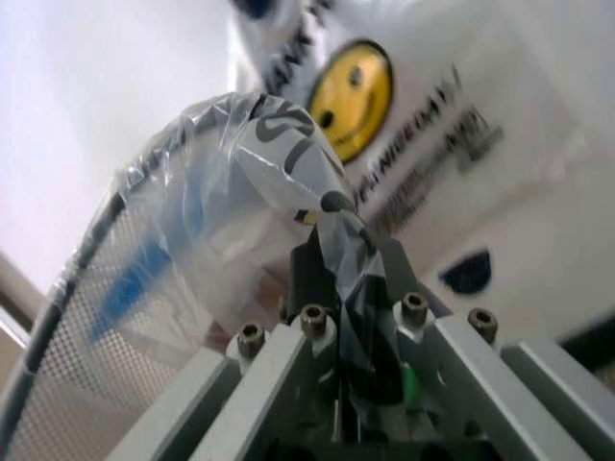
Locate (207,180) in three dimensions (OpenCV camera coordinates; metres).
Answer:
(-0.050, -0.020, 0.158)

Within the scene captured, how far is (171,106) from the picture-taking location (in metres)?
0.459

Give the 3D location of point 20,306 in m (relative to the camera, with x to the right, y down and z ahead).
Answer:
(-0.756, 0.148, 0.817)

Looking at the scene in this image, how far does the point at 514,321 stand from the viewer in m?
0.412

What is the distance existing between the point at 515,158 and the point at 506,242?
86 millimetres

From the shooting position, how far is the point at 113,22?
0.439 m

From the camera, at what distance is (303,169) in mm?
124

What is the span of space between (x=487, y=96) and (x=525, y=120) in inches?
1.63

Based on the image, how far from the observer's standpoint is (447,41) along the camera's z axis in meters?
0.309

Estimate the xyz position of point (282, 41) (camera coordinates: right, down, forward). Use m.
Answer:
(-0.028, -0.172, 0.372)

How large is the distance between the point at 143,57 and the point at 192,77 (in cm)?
8.2

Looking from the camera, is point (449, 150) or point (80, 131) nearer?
point (449, 150)

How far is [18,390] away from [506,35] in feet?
1.399

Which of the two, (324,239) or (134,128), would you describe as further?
(134,128)

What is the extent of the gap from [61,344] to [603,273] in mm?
524

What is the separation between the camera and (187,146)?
0.161 metres

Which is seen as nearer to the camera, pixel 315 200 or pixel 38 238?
pixel 315 200

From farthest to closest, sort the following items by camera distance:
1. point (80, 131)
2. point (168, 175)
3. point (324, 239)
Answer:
1. point (80, 131)
2. point (168, 175)
3. point (324, 239)

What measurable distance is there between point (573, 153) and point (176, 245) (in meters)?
0.380

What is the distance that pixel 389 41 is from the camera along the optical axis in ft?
1.072

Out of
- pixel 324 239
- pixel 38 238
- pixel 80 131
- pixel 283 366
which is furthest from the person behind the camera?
pixel 38 238

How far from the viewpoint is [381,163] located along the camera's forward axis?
1.253 ft

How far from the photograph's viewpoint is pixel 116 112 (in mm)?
495
